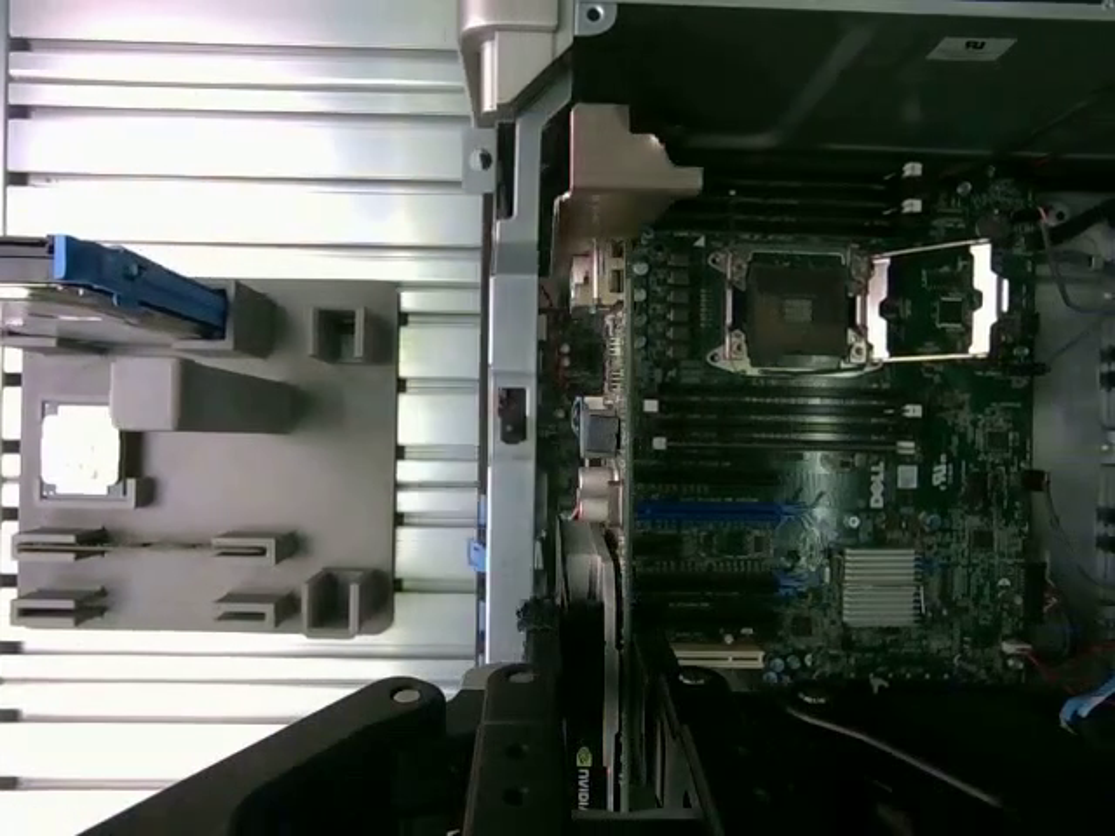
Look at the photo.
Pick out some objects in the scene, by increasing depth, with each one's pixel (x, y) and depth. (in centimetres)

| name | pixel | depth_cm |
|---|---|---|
| silver heat sink | [882, 587] | 38.7 |
| green motherboard | [823, 460] | 39.2 |

